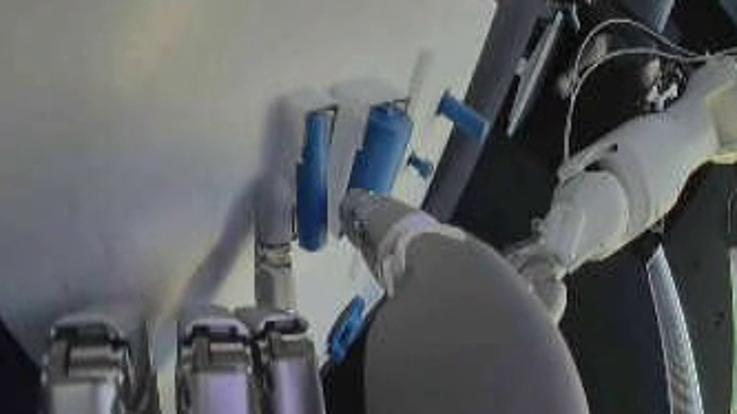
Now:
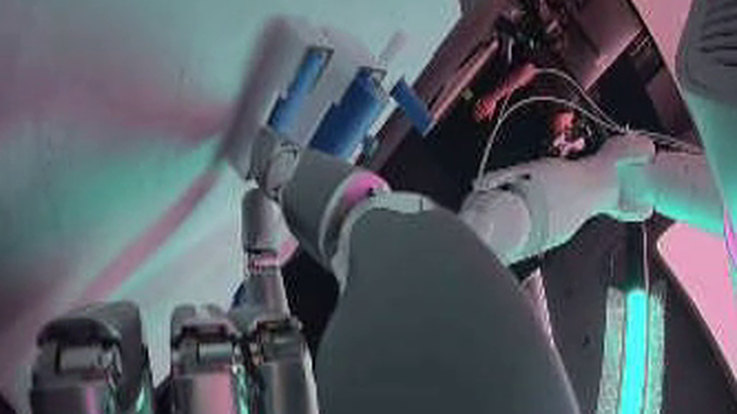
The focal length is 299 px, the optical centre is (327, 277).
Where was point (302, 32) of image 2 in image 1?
[301, 101]
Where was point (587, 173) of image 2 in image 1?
[678, 121]
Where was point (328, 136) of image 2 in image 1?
[362, 178]
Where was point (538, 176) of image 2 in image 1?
[627, 142]
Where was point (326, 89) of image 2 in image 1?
[346, 138]
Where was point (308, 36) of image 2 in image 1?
[308, 103]
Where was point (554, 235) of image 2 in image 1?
[657, 204]
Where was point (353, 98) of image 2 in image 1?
[373, 138]
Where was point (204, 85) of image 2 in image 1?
[229, 175]
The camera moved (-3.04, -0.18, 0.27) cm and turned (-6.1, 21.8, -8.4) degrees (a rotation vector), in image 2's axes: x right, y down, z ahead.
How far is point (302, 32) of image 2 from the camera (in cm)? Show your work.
Same point in image 1: (301, 101)
Lens distortion: too large to triangulate
Estimated depth ≈ 8.9 cm
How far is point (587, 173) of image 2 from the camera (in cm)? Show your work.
Same point in image 1: (678, 121)
Lens distortion: too large to triangulate
Estimated depth ≈ 39.2 cm
